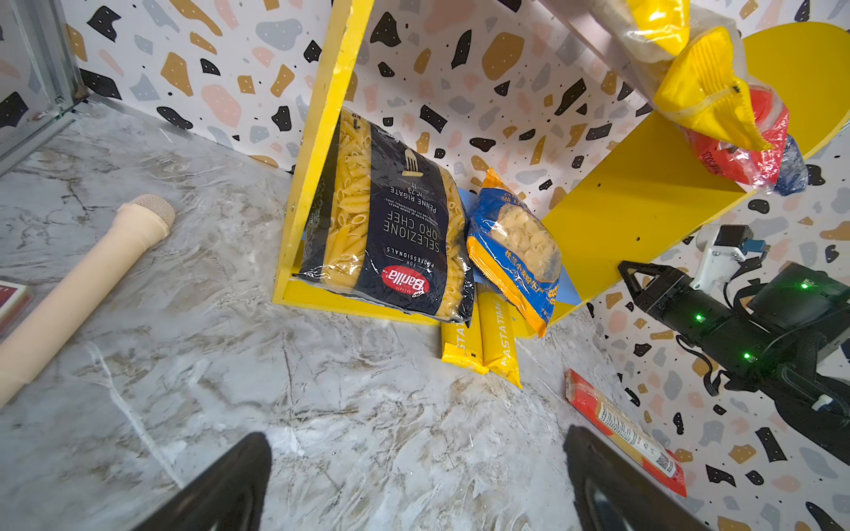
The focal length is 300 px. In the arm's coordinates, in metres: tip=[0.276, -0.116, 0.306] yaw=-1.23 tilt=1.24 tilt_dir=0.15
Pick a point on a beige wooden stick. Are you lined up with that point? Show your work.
Beige wooden stick: pixel (83, 284)
Going straight down, the gripper lands at: (267, 530)
Gap right in the picture ~ -0.229 m
Gap up in the picture ~ 0.173 m
Picture right, in the arm's axes = (cos(yaw), sin(yaw)) = (cos(-1.23), sin(-1.23)) = (0.334, -0.942)
Picture up, in the arm's axes = (-sin(yaw), cos(yaw)) = (0.942, 0.334)
Move = gap right * picture right + gap up * picture up = -0.229 * (0.334, -0.942) + 0.173 * (0.942, 0.334) = (0.086, 0.273) m
Goal = tip + move = (0.276, -0.116) + (0.086, 0.273) = (0.362, 0.157) m
Length of the move = sqrt(0.086**2 + 0.273**2) = 0.286 m
Lined up (within 0.02 m)? 0.286 >= 0.02, so no
